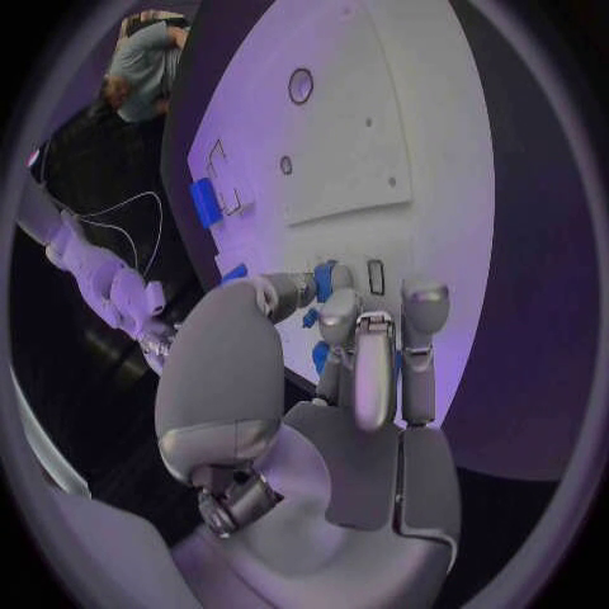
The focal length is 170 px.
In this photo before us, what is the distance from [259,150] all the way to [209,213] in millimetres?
130

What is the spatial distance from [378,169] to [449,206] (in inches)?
1.82

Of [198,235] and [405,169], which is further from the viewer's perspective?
[198,235]

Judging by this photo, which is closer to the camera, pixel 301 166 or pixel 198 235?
pixel 301 166

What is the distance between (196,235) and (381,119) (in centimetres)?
44.4

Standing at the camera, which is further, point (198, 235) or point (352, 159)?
point (198, 235)

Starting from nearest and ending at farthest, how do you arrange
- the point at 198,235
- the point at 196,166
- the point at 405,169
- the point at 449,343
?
the point at 405,169
the point at 449,343
the point at 196,166
the point at 198,235

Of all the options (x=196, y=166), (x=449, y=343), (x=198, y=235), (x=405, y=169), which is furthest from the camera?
(x=198, y=235)

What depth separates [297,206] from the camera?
0.14 meters

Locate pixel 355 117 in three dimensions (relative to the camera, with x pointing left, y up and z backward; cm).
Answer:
(-2.9, 8.9, -7.7)

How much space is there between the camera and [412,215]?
9.1 cm

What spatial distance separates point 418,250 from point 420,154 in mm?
49

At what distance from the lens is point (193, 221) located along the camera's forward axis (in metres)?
0.34

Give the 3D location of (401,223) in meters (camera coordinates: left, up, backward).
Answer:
(-0.062, 0.042, -0.098)

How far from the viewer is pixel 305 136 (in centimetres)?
10.1

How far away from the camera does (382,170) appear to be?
0.278 ft

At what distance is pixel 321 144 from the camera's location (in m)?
0.10

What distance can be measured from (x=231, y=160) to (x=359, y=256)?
15.2 cm

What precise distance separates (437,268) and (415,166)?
5.4 cm

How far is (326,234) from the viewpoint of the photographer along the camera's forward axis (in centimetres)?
13.8

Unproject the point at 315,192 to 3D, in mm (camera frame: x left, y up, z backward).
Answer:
(-6, 68, -120)

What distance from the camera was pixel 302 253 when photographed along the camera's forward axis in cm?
16.4

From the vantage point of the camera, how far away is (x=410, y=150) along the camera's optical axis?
0.07m
